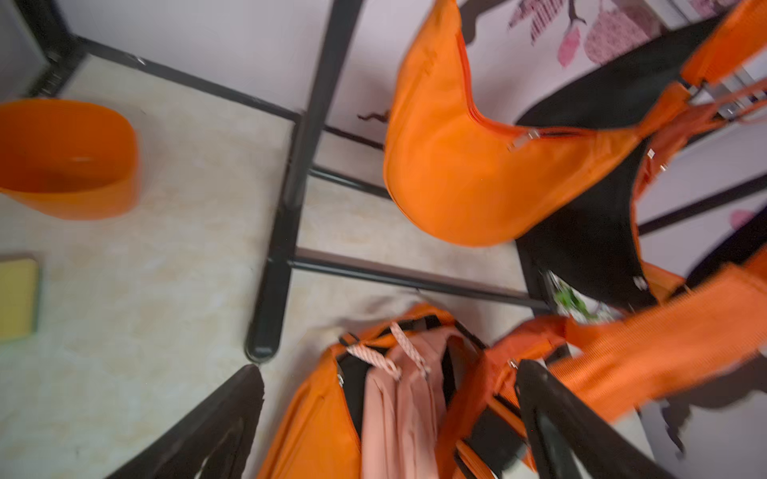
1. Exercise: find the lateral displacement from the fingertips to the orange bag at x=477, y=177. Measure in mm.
right by 105
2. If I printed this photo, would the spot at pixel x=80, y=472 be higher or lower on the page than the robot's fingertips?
lower
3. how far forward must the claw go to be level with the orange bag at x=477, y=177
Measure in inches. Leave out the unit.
9.3
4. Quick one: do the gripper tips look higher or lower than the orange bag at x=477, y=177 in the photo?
lower
